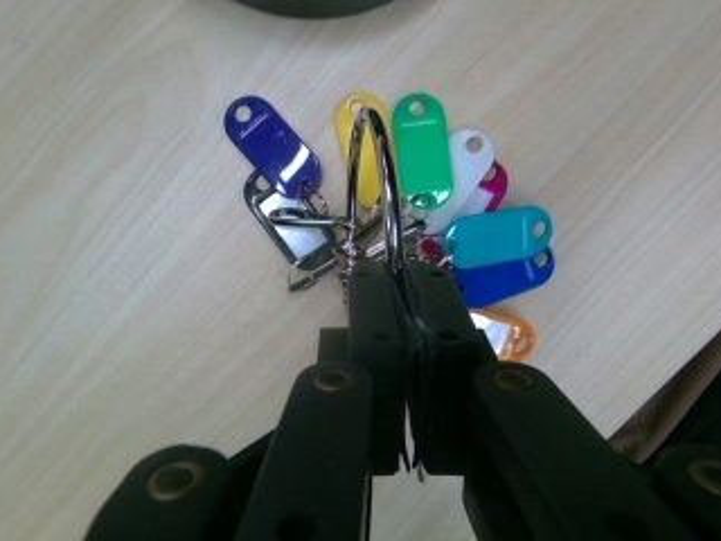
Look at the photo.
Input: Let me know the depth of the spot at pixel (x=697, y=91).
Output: 21.2 cm
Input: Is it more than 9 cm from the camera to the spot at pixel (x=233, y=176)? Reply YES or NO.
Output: YES
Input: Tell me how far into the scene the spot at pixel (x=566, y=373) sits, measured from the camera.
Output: 22.6 cm
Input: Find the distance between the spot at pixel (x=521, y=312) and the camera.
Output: 22.0 cm
